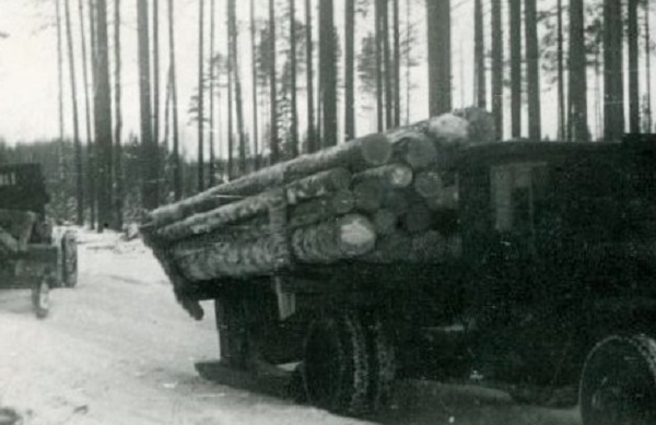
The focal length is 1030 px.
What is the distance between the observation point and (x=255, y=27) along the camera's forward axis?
35.2 metres

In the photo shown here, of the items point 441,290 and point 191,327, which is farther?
point 191,327

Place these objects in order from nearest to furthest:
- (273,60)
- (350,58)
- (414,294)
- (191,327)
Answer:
(414,294)
(191,327)
(350,58)
(273,60)

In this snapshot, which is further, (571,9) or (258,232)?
(571,9)

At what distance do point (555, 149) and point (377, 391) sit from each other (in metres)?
2.69

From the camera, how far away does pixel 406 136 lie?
8.25 m

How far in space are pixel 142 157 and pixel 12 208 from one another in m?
12.1

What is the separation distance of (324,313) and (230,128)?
26996 mm

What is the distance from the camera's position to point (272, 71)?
29.8 metres

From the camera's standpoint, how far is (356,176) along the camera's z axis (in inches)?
335

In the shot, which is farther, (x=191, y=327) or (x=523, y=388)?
(x=191, y=327)

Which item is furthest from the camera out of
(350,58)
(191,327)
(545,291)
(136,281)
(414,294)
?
(350,58)

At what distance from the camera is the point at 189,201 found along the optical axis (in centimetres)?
1130

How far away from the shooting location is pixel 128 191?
4187 centimetres

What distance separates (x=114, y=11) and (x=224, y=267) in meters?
24.4

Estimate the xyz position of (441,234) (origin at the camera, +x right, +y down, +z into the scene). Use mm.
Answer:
(919, 179, 8376)

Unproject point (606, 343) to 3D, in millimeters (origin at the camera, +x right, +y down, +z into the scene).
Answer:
(1714, 812, 6289)

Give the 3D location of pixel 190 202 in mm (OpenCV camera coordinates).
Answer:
(-1460, -109, 11279)

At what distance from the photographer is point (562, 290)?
688 centimetres

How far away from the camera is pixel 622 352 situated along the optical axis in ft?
20.2

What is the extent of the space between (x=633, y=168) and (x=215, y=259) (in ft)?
15.5

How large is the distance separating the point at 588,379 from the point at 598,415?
0.23m

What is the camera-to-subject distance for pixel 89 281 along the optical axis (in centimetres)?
1631
